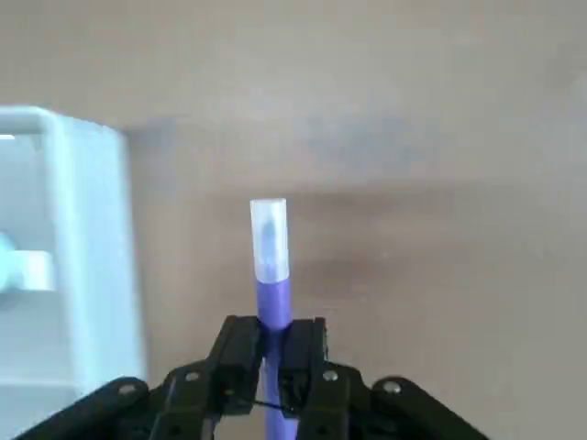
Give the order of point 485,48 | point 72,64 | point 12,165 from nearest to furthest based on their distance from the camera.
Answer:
point 485,48, point 72,64, point 12,165

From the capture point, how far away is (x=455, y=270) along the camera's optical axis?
0.360 meters

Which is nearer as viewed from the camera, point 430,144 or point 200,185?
point 430,144

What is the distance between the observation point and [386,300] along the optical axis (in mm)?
371

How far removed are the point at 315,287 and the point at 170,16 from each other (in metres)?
0.299

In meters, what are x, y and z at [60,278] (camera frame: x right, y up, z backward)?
(-0.261, -0.060, -0.389)

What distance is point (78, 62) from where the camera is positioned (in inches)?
13.47

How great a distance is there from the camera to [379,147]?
0.340m

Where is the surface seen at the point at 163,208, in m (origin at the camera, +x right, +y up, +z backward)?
(-0.137, 0.016, -0.366)

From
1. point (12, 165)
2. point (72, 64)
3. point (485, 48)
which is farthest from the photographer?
point (12, 165)

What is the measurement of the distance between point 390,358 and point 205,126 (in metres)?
0.310

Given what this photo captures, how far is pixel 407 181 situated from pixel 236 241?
0.597 ft

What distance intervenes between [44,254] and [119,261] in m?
0.104

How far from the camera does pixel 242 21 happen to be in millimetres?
326

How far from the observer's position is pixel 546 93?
12.63 inches

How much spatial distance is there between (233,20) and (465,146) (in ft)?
0.810

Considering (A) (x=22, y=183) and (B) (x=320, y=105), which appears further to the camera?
(A) (x=22, y=183)

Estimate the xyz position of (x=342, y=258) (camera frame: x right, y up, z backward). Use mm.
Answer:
(47, -36, -365)

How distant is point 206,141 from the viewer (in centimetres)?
35.0

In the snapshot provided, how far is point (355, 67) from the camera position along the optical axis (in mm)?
327

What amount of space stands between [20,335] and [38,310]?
0.134 ft

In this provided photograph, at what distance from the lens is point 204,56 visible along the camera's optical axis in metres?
0.334

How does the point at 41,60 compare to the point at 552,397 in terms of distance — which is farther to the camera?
the point at 552,397
